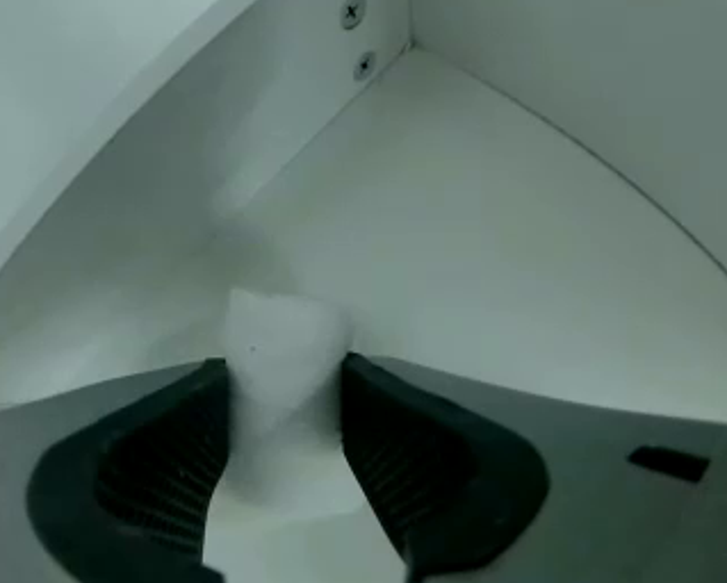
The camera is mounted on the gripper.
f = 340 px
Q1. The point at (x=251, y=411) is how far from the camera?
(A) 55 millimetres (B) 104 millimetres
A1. (B)

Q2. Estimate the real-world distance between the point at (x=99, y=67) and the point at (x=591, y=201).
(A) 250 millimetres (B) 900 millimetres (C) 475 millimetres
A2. (C)

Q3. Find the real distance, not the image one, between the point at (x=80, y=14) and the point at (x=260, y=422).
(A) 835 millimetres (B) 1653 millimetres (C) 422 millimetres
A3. (C)

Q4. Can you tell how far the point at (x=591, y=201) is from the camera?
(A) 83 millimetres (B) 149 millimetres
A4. (B)

